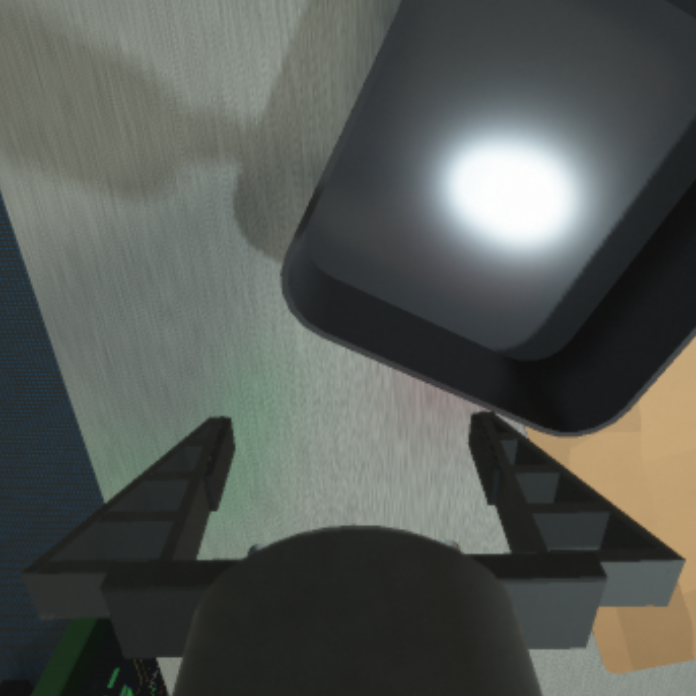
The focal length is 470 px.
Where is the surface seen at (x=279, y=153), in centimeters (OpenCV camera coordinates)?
(-4.2, -12.6, 27.7)

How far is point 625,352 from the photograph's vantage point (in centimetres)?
28.3

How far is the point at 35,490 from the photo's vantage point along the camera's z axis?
133.2 cm

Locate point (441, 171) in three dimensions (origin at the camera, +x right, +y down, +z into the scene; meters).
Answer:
(0.059, -0.113, 0.274)

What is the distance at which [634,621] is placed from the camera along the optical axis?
0.502 meters

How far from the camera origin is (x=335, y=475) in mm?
420

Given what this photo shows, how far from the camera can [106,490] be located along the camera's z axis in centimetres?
43.8

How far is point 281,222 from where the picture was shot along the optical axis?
0.302 meters

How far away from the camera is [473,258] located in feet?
1.000

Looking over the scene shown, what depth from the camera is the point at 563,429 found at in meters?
0.285

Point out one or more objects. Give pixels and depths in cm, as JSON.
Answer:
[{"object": "bin", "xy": [577, 136], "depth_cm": 26.0}]
